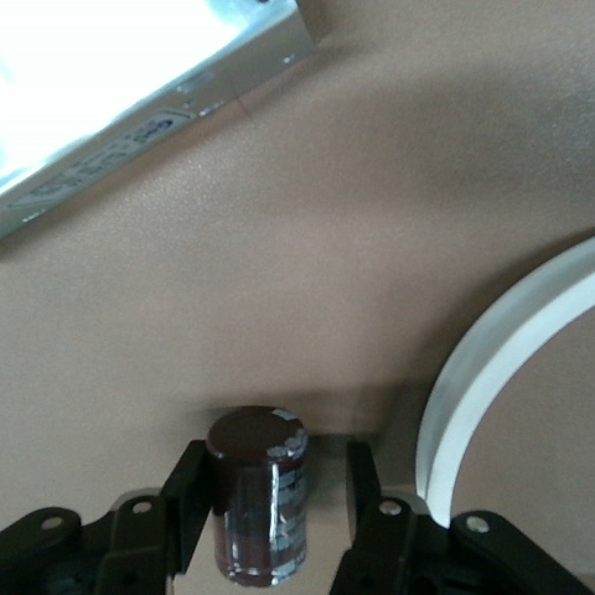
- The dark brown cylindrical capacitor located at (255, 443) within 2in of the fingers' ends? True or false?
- True.
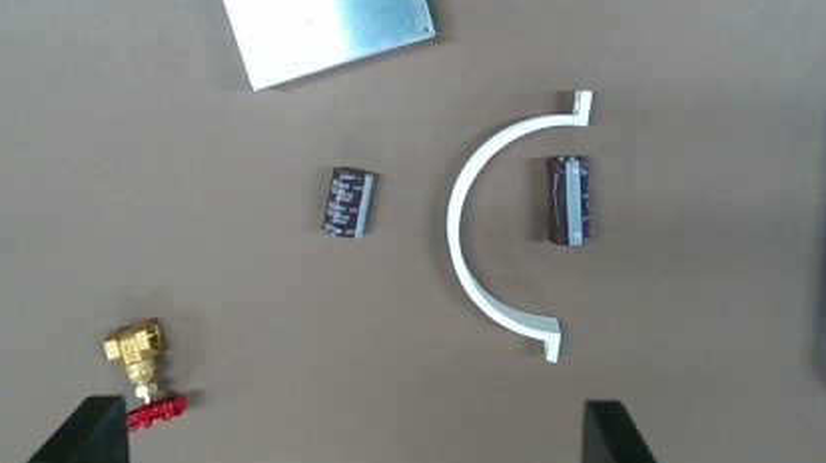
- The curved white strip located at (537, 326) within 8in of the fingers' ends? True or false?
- False.
